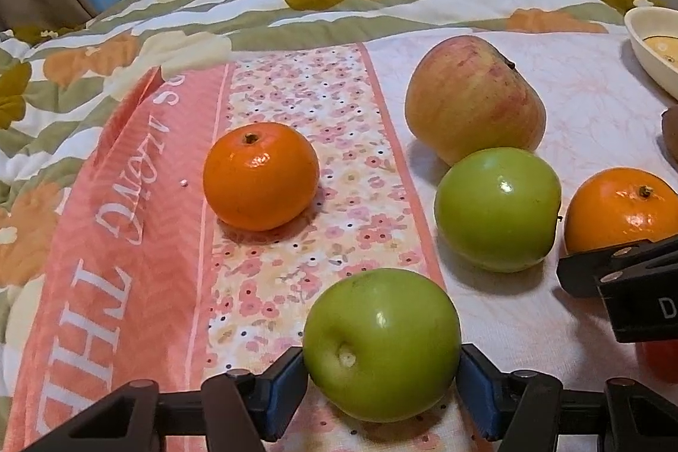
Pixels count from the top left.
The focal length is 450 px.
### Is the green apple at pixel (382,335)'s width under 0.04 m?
no

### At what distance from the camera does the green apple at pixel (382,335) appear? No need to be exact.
0.13 m

